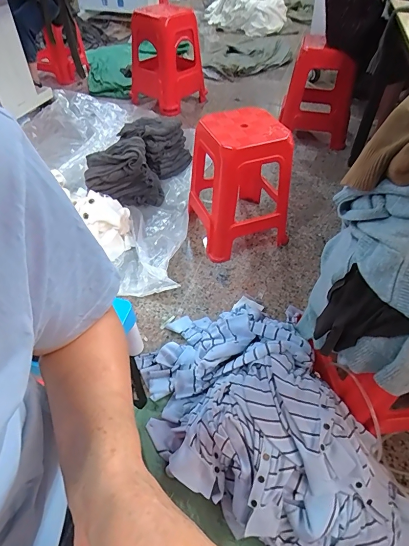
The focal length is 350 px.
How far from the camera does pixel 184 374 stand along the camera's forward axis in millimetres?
1034

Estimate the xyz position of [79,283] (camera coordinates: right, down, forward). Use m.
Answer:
(-0.102, 0.009, 0.283)

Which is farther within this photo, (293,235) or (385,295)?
(293,235)

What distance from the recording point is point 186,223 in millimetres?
1523

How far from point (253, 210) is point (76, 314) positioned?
1380 millimetres

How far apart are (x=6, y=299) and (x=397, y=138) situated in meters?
0.640

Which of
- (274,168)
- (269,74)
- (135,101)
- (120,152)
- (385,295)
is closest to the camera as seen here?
(385,295)

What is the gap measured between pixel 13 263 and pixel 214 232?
45.89 inches

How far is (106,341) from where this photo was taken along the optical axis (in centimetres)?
34.4

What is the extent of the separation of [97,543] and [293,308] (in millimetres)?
1084

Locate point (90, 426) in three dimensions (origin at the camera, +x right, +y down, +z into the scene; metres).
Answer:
(-0.083, 0.112, 0.255)

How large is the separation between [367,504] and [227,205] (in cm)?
92.8

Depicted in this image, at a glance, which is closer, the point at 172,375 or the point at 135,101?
the point at 172,375

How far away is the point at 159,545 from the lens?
18.4 centimetres

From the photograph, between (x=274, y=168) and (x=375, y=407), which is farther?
(x=274, y=168)

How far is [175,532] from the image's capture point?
19.4 cm

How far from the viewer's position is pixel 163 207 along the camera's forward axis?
1.608m

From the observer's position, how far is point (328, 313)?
0.773 metres

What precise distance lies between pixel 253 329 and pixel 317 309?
183 mm

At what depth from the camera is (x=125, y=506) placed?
0.200m

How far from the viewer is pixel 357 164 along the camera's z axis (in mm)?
678

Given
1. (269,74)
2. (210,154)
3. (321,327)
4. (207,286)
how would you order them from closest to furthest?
1. (321,327)
2. (210,154)
3. (207,286)
4. (269,74)

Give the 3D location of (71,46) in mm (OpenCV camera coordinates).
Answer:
(-846, -1433, 2206)
